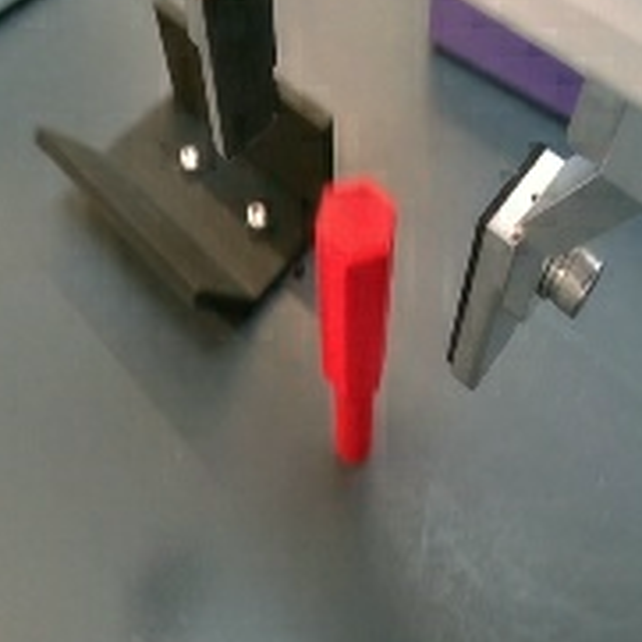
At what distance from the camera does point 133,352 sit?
253mm

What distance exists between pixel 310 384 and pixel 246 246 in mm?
64

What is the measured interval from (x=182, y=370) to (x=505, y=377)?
14.2 centimetres

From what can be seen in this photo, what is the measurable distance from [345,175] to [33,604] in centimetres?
20.6

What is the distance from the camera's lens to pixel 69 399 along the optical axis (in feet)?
0.799

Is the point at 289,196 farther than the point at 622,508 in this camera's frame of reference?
Yes

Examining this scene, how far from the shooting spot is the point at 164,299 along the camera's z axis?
266 millimetres

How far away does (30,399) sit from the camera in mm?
245

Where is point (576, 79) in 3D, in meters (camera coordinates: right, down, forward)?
(0.133, -0.094, 0.288)

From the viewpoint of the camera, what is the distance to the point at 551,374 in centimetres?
23.7

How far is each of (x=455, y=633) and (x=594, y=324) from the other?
0.405ft

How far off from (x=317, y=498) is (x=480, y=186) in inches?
5.98

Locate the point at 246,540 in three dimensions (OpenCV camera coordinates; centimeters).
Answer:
(-2.9, 6.4, 21.2)

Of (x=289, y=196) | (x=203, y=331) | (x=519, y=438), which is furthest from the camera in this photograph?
(x=289, y=196)

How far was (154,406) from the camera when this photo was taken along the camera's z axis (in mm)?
240

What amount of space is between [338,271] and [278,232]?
13.2 cm

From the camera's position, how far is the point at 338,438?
0.709ft

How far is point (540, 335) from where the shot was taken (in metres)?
0.246

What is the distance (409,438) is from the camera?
22.7 cm

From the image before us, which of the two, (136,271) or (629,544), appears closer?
(629,544)

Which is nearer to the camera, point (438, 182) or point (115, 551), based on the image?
point (115, 551)

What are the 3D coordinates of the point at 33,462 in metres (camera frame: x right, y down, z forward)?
(-0.121, 0.045, 0.231)

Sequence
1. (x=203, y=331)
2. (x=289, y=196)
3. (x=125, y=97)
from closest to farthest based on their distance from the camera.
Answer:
(x=203, y=331), (x=289, y=196), (x=125, y=97)
